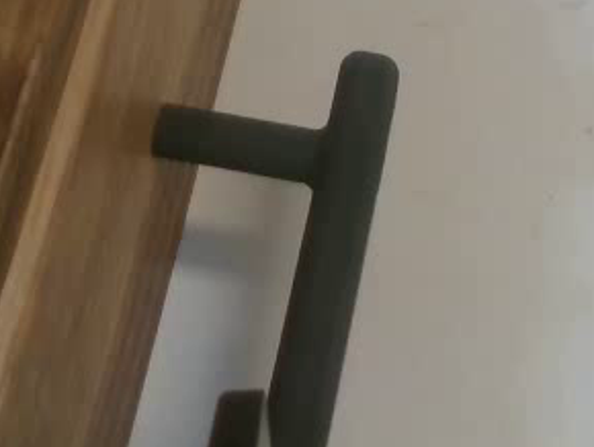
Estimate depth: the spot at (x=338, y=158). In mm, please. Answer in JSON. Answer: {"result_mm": 289}
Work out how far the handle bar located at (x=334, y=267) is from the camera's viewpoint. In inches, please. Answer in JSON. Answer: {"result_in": 11.0}
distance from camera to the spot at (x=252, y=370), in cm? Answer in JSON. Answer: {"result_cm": 34.7}
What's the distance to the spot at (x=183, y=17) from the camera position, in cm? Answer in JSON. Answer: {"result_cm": 31.1}
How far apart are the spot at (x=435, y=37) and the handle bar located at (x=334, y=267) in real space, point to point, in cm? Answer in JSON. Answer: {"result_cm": 12.3}
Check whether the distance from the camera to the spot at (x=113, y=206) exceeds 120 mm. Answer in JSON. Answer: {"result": true}
